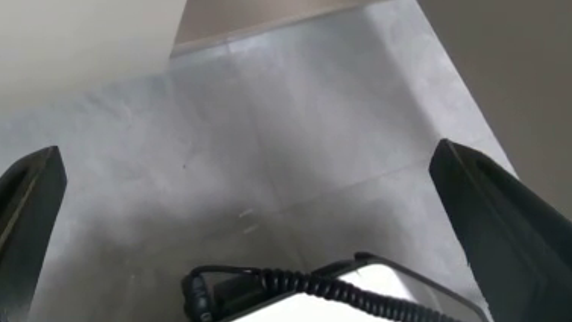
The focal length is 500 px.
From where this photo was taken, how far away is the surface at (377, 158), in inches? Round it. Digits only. 31
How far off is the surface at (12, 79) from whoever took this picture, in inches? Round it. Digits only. 17
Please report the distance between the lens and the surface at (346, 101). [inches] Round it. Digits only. 31
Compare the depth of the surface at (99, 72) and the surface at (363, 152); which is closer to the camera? surface at (99, 72)
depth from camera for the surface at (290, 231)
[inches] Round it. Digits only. 29
